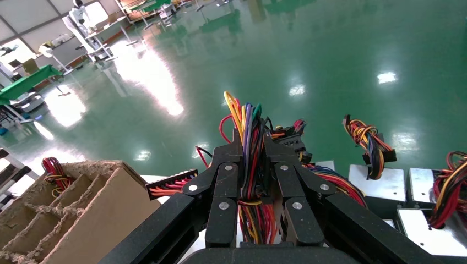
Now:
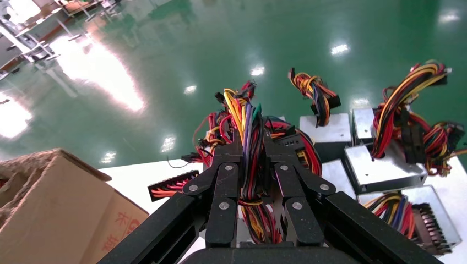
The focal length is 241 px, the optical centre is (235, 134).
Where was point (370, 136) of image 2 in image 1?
[428, 200]
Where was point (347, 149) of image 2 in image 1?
[399, 210]
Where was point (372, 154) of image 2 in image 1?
[429, 221]
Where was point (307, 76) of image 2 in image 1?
[362, 124]
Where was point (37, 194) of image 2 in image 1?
[100, 202]
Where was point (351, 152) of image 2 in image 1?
[404, 213]
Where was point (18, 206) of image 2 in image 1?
[85, 210]
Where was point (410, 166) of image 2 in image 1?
out of view
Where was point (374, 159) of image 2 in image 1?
[431, 228]
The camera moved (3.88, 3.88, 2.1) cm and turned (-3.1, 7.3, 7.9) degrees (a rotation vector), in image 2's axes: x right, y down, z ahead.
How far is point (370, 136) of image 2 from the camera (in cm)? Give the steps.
Match in image 1: (428, 200)
Lens distortion: small
Without the rotation = (428, 200) rotated by (3.1, -7.3, -7.9) degrees = (386, 159)
Disparity in y = 159 − 136 = 23 px
Pixels from centre = 159 − 134 = 25 px
Depth = (focal length × move down − pixels from centre × move ahead) ÷ disparity = (241 × 3.88 − 25 × 2.1) ÷ 23 = (935.08 − 52.5) ÷ 23 = 882.58 ÷ 23 = 38.4 cm
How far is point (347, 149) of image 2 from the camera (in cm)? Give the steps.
Match in image 1: (399, 210)
Lens distortion: small
Without the rotation = (399, 210) rotated by (3.1, -7.3, -7.9) degrees = (363, 172)
Disparity in y = 172 − 149 = 23 px
Pixels from centre = 172 − 134 = 38 px
Depth = (focal length × move down − pixels from centre × move ahead) ÷ disparity = (241 × 3.88 − 38 × 2.1) ÷ 23 = (935.08 − 79.8) ÷ 23 = 855.28 ÷ 23 = 37.2 cm
